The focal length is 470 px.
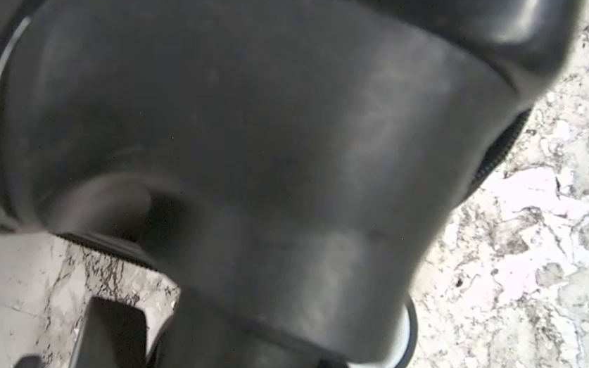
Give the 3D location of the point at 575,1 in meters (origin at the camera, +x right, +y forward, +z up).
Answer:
(0.032, 0.064, 0.021)

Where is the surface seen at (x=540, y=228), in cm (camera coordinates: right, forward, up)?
(12.7, 31.3, -1.9)

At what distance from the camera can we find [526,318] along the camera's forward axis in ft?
1.008

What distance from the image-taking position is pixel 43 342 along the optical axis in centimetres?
25.2

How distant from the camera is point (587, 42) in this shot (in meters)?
0.328

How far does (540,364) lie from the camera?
307mm

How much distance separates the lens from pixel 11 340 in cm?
24.8

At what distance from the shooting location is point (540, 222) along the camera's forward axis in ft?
1.027

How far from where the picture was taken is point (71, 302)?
0.257 meters

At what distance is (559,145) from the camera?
0.319m

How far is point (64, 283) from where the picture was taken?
0.840ft
